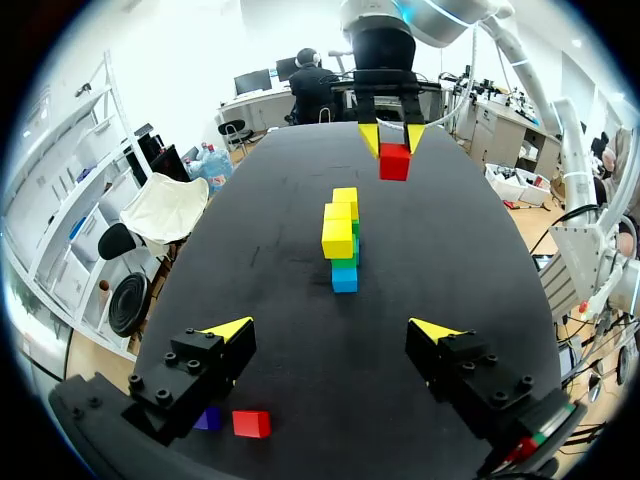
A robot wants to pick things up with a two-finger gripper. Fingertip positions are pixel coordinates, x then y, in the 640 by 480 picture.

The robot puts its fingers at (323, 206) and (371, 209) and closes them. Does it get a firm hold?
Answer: Yes

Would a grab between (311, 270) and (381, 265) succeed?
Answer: No

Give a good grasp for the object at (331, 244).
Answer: [[318, 228], [361, 231]]

